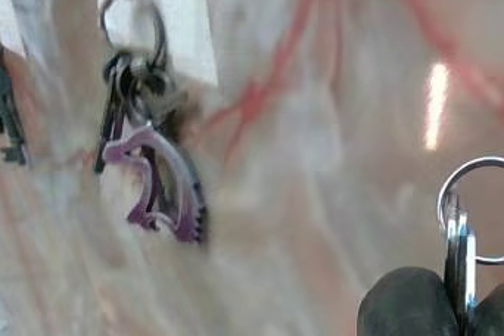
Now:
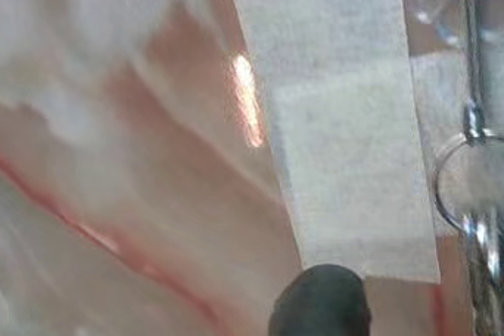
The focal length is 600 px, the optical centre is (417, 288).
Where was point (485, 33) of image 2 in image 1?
out of view
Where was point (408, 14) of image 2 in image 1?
out of view
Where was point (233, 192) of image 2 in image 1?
out of view
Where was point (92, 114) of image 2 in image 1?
out of view
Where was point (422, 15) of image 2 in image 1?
out of view
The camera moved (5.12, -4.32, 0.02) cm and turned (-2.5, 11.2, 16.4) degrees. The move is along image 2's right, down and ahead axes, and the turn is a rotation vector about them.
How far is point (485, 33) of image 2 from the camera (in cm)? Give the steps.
Same point in image 1: out of view, so can't triangulate
Estimated depth ≈ 9.0 cm
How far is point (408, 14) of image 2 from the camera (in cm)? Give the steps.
Same point in image 1: out of view, so can't triangulate
Estimated depth ≈ 9.2 cm
